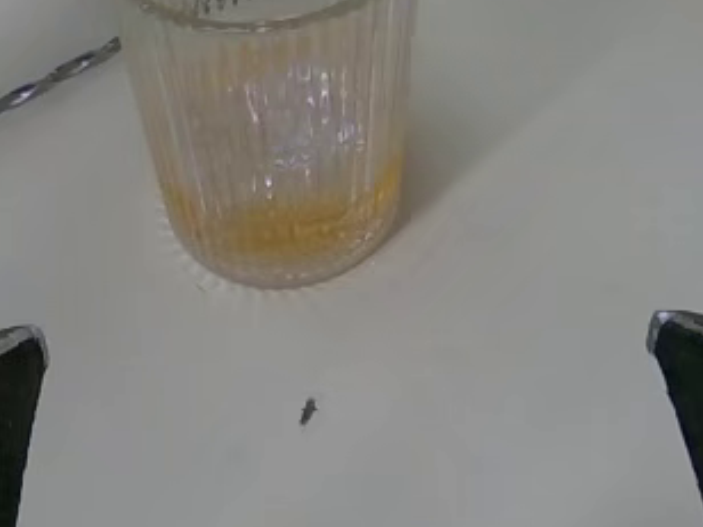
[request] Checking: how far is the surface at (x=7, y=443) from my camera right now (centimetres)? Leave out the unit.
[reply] 8.7
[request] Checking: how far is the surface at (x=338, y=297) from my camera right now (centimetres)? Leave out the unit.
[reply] 24.5
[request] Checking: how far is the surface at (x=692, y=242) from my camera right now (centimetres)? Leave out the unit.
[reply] 25.5
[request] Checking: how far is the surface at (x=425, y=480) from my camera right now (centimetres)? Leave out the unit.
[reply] 21.7
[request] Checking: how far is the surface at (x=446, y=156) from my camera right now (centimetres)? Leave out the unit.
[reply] 27.2
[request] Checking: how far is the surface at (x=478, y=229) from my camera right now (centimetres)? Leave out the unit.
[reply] 25.8
